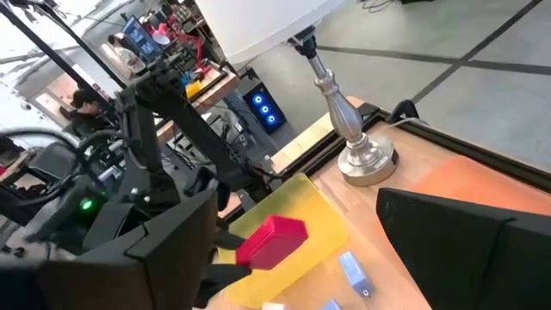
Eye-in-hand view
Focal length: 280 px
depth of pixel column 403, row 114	26.3 in
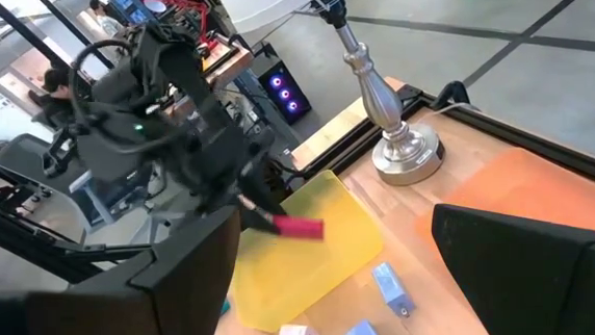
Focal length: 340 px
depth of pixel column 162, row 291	2.5 in
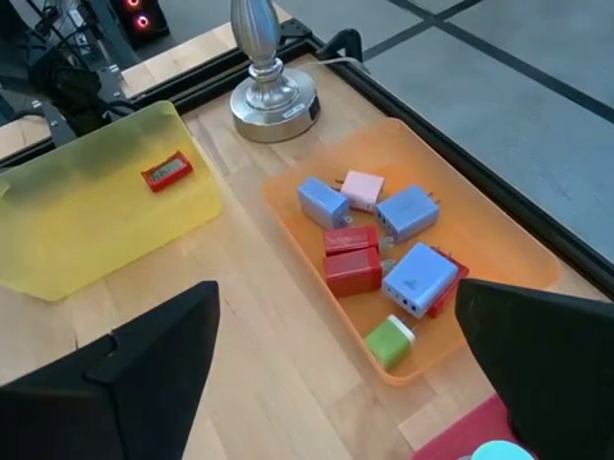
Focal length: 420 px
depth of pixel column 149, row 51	91.1 in
